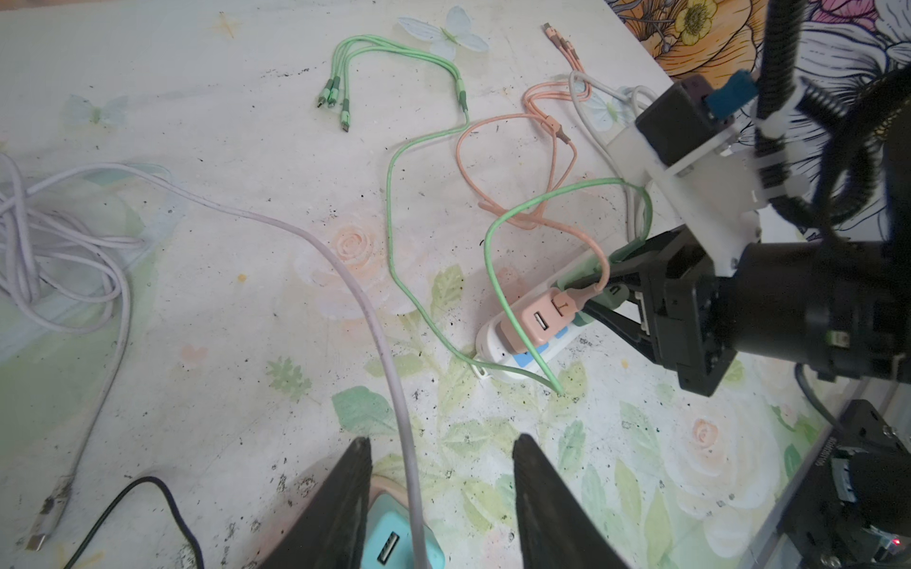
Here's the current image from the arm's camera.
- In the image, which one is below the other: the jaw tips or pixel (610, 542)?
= pixel (610, 542)
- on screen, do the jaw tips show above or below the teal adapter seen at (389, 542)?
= above
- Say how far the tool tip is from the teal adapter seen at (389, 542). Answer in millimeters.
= 99
